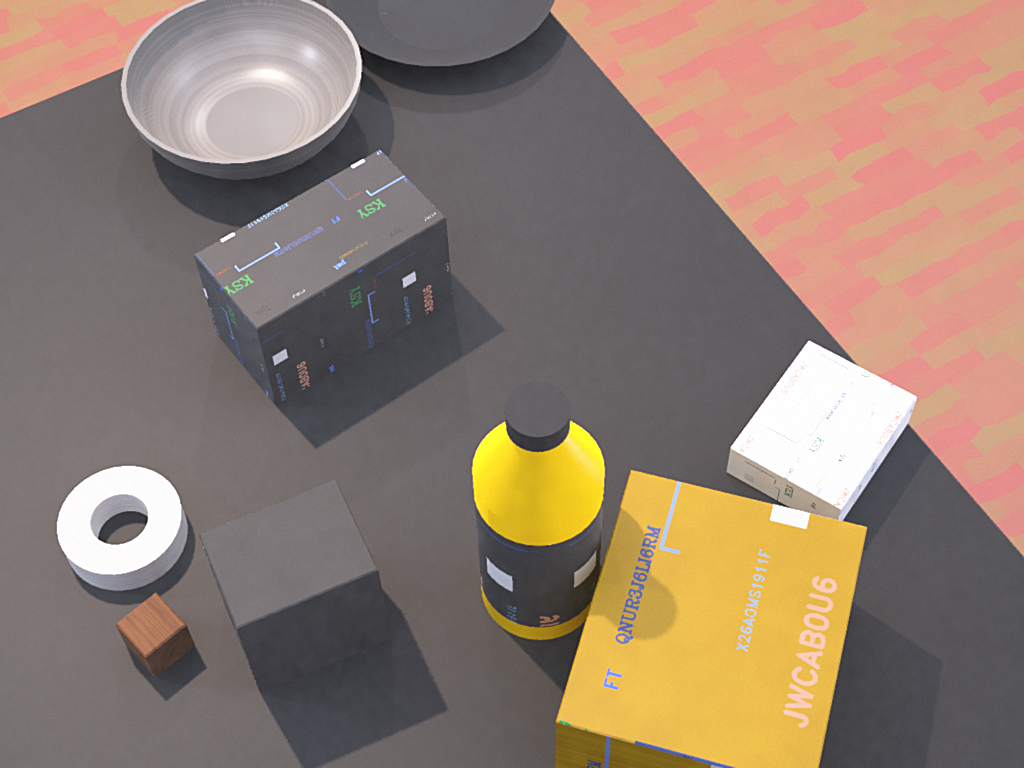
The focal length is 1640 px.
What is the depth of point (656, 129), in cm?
216.7
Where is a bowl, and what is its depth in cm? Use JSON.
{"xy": [242, 85], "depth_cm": 109.8}
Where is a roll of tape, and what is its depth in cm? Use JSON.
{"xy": [134, 554], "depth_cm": 88.5}
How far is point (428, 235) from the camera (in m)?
0.938
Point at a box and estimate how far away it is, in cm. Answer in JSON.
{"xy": [327, 275], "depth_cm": 91.5}
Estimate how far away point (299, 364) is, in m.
0.944
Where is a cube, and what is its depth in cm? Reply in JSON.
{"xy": [155, 634], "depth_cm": 85.0}
